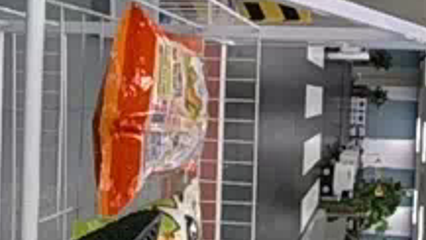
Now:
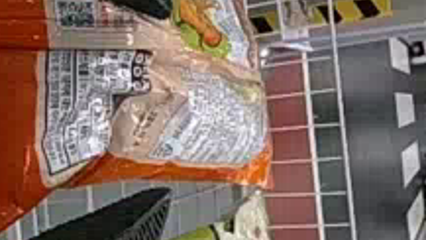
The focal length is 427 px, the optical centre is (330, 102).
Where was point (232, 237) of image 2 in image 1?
[182, 205]
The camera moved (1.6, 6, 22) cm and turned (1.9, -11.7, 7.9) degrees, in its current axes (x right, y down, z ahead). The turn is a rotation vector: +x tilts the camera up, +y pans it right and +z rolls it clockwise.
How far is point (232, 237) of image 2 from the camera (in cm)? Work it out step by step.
Same point in image 1: (182, 205)
Lens distortion: small
With the camera's turn undone = (182, 205) rotated by (-1.9, 11.7, -7.9) degrees = (289, 228)
Parallax in x = 289 - 232 = 57 px
Pixels from centre = 289 - 330 = -41 px
Depth = (focal length * move right - pixels from centre * move ahead) / parallax = (427 * 1.6 - (-41) * 22) / 57 = (683.2 - (-902)) / 57 = 1585.2 / 57 = 27.8 cm
